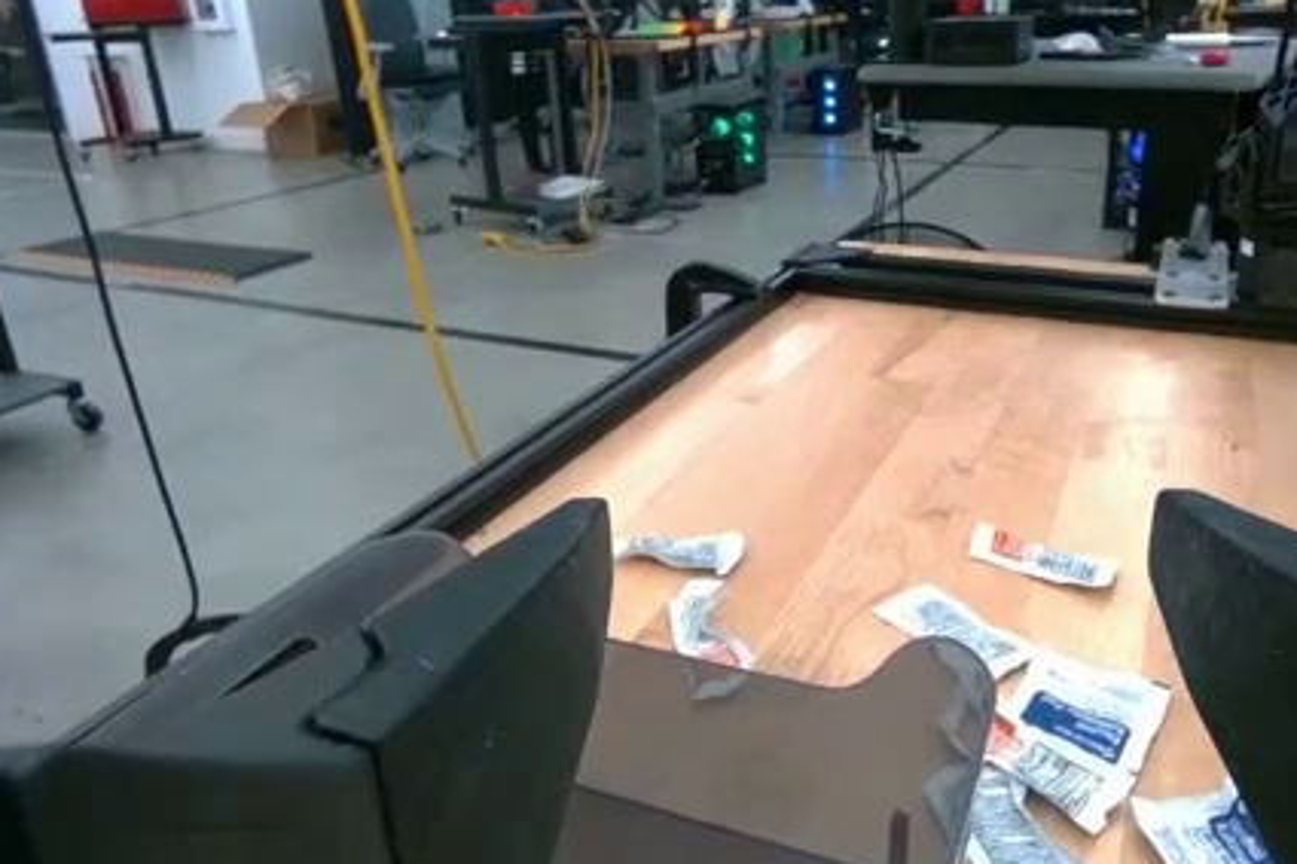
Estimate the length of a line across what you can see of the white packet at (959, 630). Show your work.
Actual size: about 6.0 cm
Edge pixels: (895, 597), (1023, 663)
Apparent size = sqrt((1023 - 895)^2 + (663 - 597)^2) = 144 px
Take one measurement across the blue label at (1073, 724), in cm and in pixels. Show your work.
Actual size: about 3.3 cm
Edge pixels: (1029, 705), (1124, 746)
Apparent size = sqrt((1124 - 1029)^2 + (746 - 705)^2) = 103 px
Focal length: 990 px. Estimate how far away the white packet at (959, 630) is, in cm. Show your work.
Depth = focal length * actual size / apparent size = 990 * 6.0 / 144 = 41.2 cm
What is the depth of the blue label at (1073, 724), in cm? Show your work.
Depth = focal length * actual size / apparent size = 990 * 3.3 / 103 = 31.7 cm
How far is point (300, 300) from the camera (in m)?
3.61
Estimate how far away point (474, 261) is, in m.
4.05
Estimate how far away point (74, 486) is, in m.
2.33
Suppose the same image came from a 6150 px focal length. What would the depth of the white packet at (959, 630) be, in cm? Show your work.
Depth = focal length * actual size / apparent size = 6150 * 6.0 / 144 = 256.2 cm
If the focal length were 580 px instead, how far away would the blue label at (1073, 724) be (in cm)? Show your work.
Depth = focal length * actual size / apparent size = 580 * 3.3 / 103 = 18.6 cm
